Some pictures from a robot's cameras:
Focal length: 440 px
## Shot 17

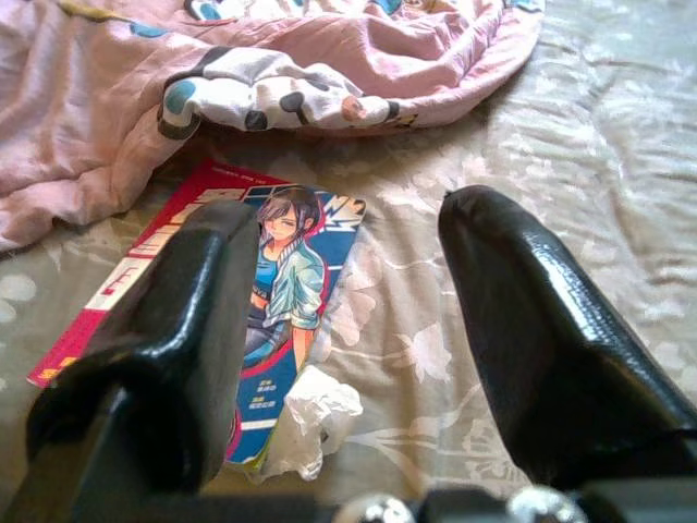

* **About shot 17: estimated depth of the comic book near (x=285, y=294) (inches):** 11.5
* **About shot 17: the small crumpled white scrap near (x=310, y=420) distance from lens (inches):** 8.6
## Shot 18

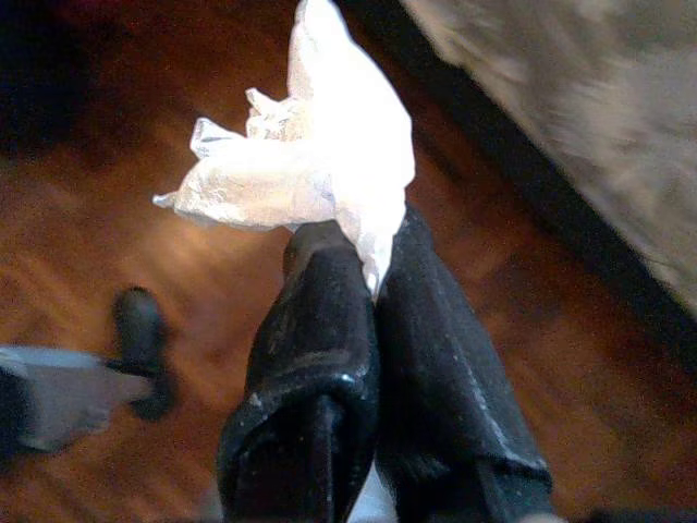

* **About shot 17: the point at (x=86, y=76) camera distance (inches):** 13.6
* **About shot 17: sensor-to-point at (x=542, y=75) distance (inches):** 19.4
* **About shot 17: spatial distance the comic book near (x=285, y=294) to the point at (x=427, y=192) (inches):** 6.1
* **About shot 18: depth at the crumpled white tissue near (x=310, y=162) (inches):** 3.2
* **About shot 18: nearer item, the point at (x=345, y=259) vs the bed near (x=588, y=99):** point at (x=345, y=259)
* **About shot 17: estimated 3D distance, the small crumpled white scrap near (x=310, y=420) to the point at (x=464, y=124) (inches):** 12.9
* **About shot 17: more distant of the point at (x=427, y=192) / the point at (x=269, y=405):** point at (x=427, y=192)
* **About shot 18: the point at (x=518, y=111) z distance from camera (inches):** 16.3
